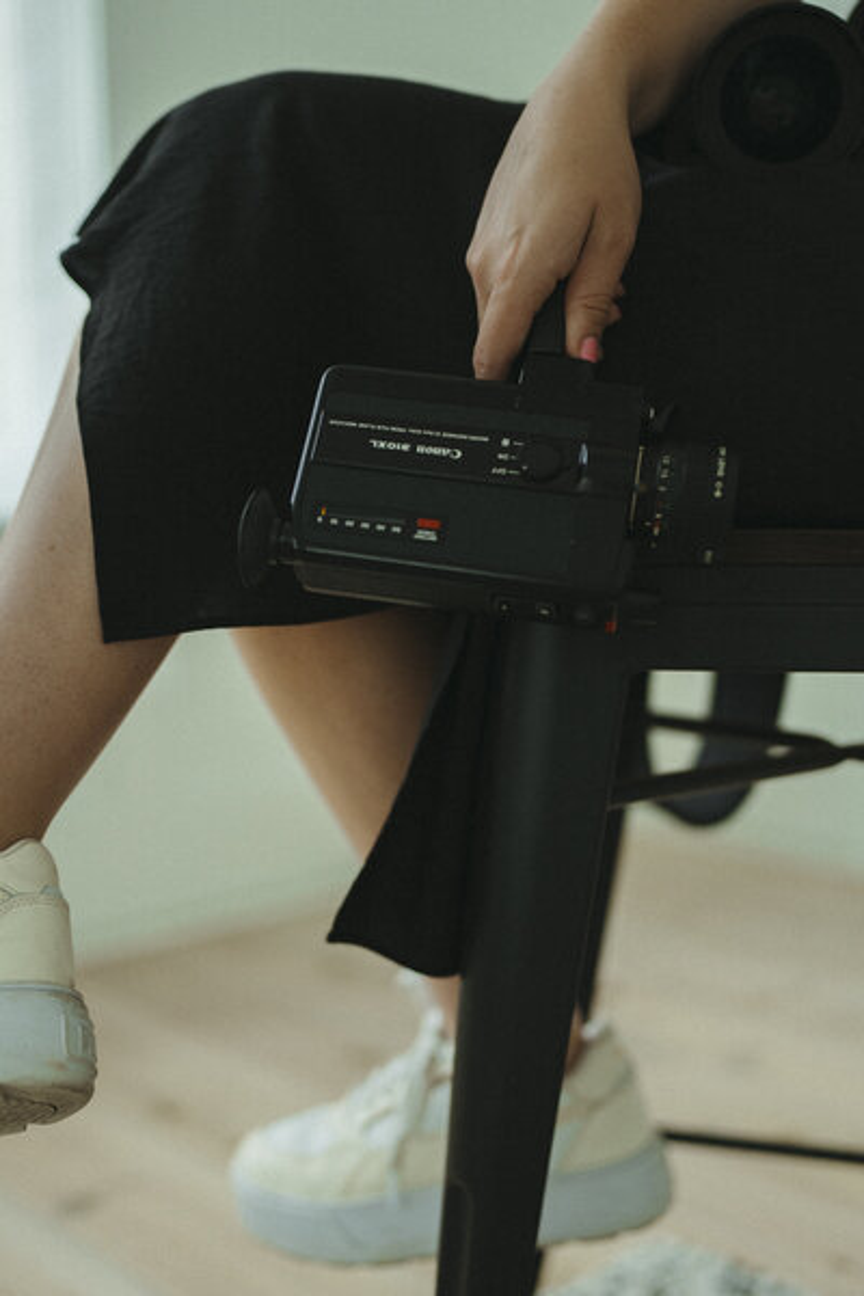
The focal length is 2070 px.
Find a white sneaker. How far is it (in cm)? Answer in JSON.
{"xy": [405, 1148], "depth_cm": 113.3}
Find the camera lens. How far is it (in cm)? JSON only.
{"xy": [780, 98], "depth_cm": 95.4}
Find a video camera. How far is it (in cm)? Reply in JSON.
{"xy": [491, 489], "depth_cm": 85.0}
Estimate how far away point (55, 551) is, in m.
0.897
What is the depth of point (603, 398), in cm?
86.1
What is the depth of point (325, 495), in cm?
85.8
